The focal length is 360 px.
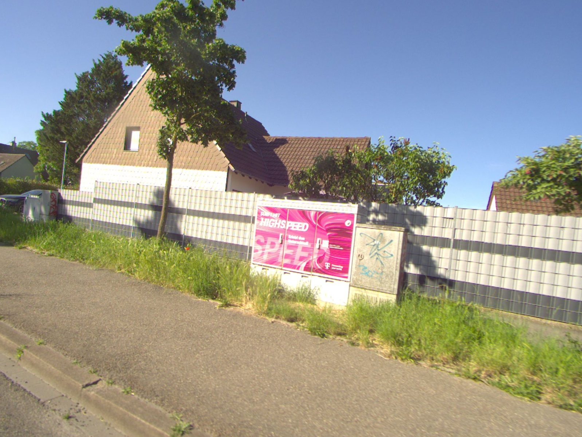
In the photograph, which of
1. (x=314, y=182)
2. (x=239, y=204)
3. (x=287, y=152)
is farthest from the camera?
(x=287, y=152)

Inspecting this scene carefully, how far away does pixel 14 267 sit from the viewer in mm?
6280

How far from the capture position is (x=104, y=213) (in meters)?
13.2

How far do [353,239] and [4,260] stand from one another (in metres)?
6.71

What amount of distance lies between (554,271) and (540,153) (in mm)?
3450

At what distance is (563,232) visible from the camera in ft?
21.4

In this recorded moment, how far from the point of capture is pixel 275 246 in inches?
258

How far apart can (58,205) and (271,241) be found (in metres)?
12.5

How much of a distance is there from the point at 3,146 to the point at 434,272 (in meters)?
67.9

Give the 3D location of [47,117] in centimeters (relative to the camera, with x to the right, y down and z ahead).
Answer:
(-2590, -1033, 3767)

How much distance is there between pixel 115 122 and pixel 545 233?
57.7ft

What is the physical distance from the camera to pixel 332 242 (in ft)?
19.7

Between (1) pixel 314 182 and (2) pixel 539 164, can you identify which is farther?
(1) pixel 314 182

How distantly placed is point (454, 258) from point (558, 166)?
3.85 metres

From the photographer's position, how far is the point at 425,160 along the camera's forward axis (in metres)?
7.76

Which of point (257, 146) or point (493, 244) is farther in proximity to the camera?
point (257, 146)

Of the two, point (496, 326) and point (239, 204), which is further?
point (239, 204)

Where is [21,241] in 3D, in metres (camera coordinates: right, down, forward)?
(-6.50, 0.53, 8.46)

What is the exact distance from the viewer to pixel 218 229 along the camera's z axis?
34.2 feet

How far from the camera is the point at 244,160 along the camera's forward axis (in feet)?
54.8

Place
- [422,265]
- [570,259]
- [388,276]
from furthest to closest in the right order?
[422,265], [570,259], [388,276]

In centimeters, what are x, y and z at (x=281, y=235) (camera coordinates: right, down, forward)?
(-18, 30, 649)

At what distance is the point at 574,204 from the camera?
3.88 meters
